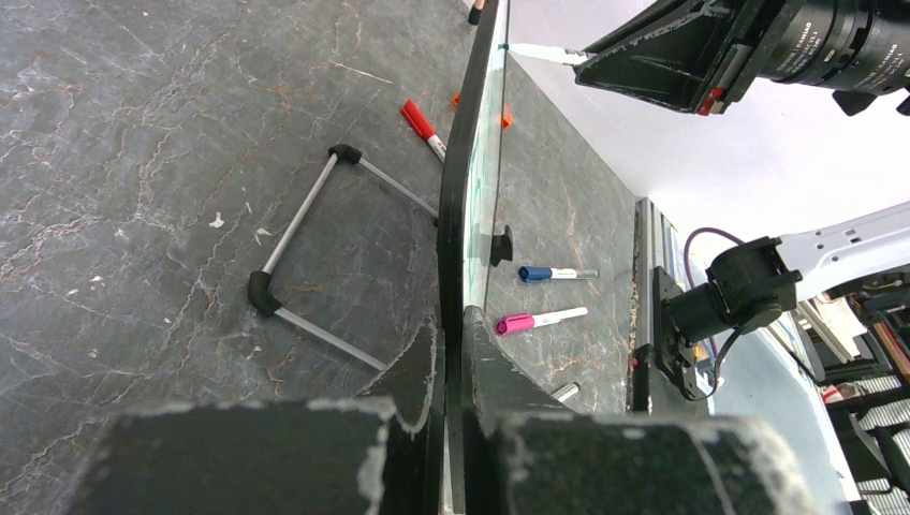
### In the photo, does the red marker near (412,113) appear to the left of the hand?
Yep

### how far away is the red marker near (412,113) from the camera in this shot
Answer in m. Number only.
0.43

